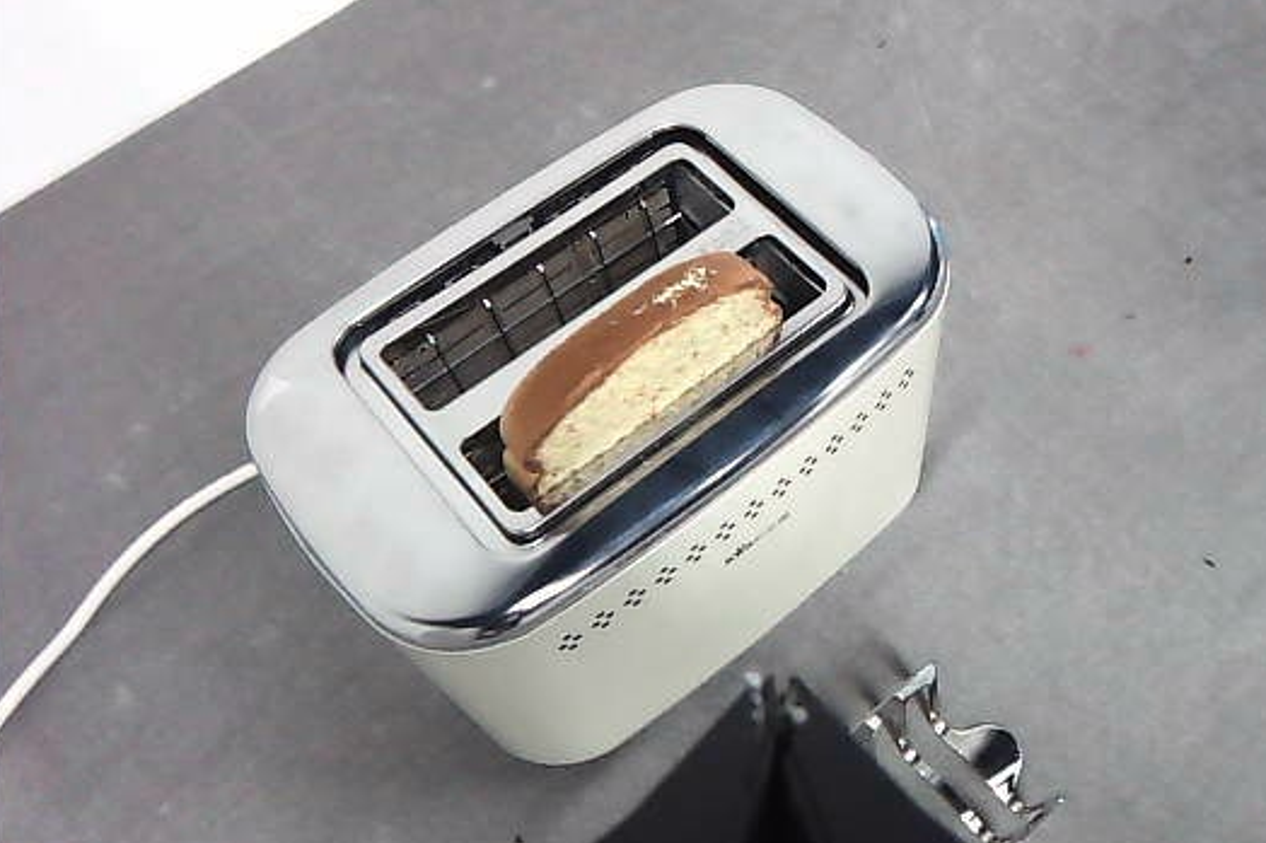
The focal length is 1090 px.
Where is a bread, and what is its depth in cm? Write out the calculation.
Position in the image: (643, 361)
Endpoints: (506, 466), (760, 273)
Span in the image = √((760 - 506)² + (466 - 273)²) = 319 px
Physical span ≈ 10.2 cm
Depth = focal length × physical span / span in the image = 1090 × 10.2 / 319 = 34.9 cm
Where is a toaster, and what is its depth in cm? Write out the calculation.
Position in the image: (568, 619)
Endpoints: (359, 612), (912, 197)
Span in the image = √((912 - 359)² + (612 - 197)²) = 691 px
Physical span ≈ 25.0 cm
Depth = focal length × physical span / span in the image = 1090 × 25.0 / 691 = 39.4 cm
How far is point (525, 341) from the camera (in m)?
0.45
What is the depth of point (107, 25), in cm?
66.6
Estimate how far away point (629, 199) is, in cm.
43.9
